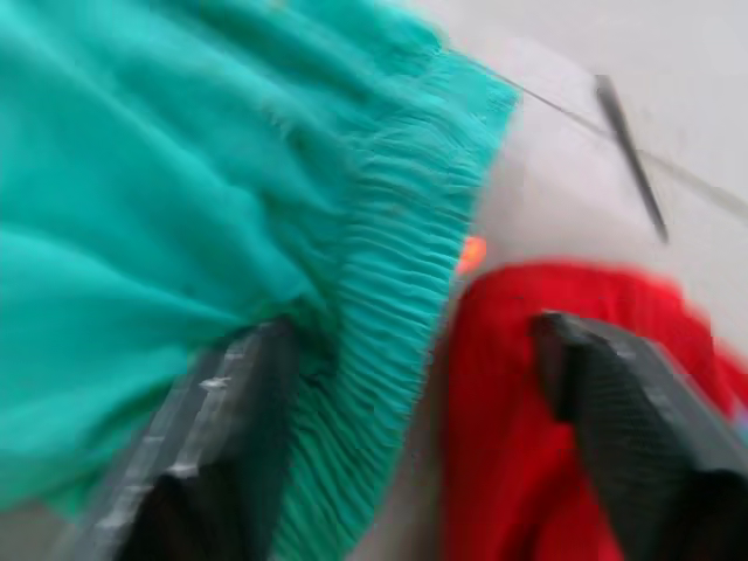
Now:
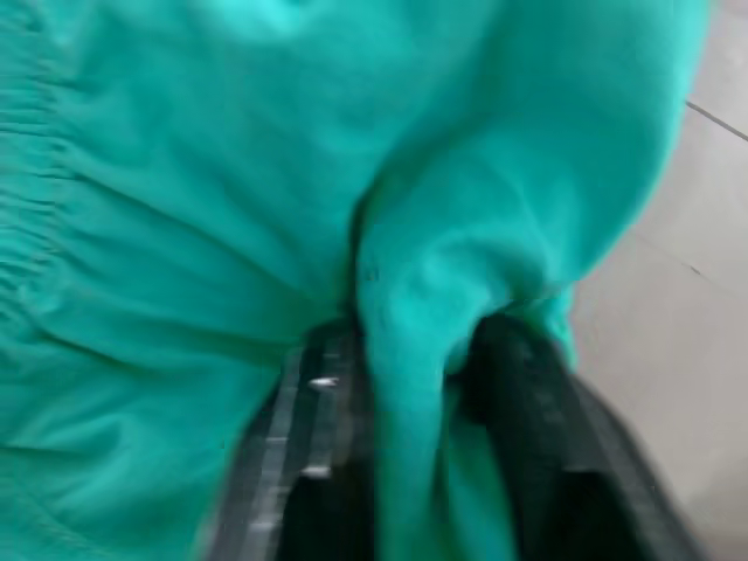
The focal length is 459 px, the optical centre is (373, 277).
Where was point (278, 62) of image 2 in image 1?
out of view
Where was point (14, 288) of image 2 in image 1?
out of view
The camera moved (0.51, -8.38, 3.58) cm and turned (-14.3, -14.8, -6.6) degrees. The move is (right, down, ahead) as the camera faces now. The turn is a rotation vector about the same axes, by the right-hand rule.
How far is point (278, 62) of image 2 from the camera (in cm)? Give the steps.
Match in image 1: out of view, so can't triangulate
Depth ≈ 6.9 cm
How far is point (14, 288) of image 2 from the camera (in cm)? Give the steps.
Match in image 1: out of view, so can't triangulate
Depth ≈ 8.7 cm
